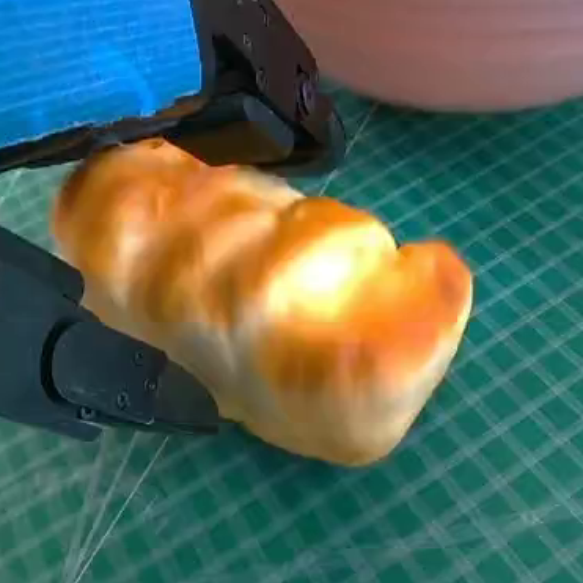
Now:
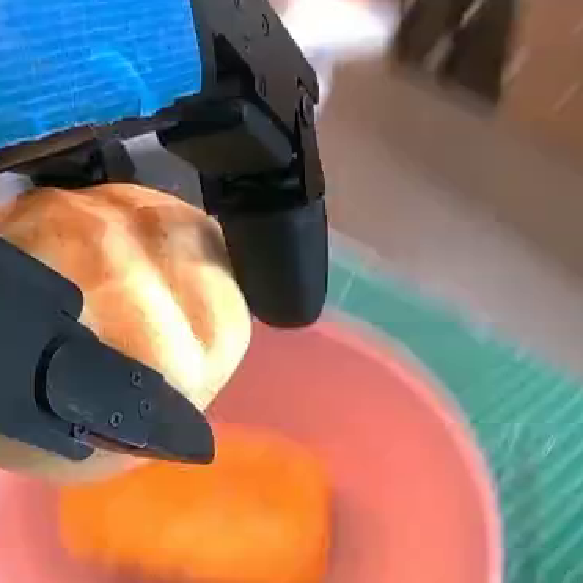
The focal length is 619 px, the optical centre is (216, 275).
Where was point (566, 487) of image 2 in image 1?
out of view
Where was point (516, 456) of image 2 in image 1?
out of view
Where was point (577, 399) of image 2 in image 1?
out of view
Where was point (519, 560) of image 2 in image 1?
out of view
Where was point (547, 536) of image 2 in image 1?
out of view
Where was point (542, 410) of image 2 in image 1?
out of view
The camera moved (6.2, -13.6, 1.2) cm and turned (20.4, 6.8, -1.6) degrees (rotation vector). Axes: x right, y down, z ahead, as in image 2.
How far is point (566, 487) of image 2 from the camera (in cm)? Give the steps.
Match in image 1: out of view, so can't triangulate
Depth by eye ≈ 29.2 cm
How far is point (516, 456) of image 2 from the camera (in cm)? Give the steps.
Match in image 1: out of view, so can't triangulate
Depth by eye ≈ 30.8 cm
